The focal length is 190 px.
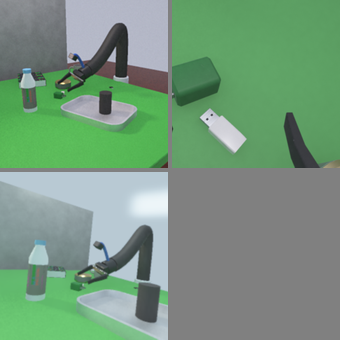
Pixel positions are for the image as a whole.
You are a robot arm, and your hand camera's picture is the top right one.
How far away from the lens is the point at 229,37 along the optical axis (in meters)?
0.217

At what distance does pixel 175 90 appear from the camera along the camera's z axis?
0.144 metres

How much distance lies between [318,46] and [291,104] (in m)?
0.098

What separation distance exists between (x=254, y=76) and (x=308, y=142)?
0.083 metres

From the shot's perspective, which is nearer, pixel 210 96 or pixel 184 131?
pixel 184 131

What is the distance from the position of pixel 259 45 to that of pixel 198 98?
0.097 m

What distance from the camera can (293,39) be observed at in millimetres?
244

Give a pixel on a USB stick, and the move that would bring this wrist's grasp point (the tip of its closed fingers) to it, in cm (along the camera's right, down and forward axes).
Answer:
[223,131], offset (-0.7, 1.3, 2.3)

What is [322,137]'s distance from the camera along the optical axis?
190 mm

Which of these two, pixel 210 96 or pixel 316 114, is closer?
pixel 210 96

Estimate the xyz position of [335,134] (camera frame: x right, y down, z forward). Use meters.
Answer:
(0.078, 0.050, 0.195)

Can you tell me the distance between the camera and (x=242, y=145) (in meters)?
0.164

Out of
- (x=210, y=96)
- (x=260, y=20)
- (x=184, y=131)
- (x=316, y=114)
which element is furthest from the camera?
(x=260, y=20)

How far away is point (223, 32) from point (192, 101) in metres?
0.093

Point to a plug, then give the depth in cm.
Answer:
(189,82), 14.9 cm

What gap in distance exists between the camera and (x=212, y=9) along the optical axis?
0.754 ft

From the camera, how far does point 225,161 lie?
154 mm

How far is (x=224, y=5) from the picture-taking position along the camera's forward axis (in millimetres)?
239

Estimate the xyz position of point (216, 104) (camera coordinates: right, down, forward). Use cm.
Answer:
(-3.6, 1.9, 17.5)
